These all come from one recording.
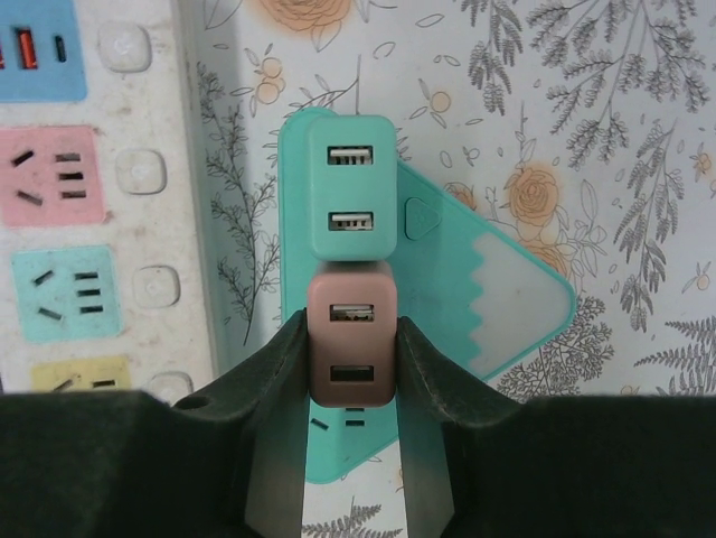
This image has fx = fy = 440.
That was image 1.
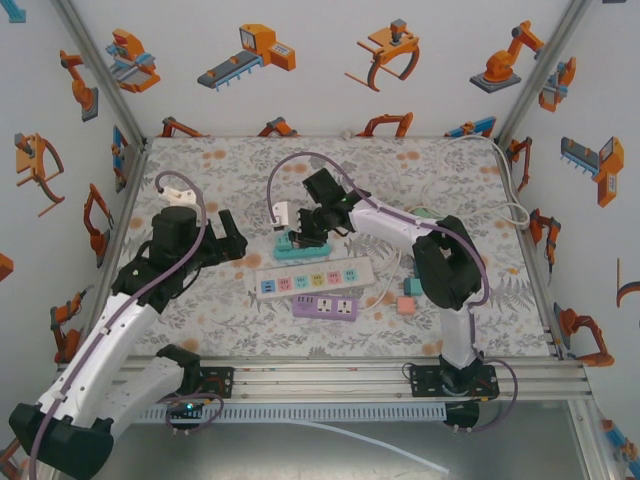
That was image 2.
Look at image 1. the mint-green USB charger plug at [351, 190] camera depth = 4.7 inches.
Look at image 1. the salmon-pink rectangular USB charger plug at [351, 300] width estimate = 1.0 inches.
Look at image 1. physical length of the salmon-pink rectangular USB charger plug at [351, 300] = 1.6 inches.
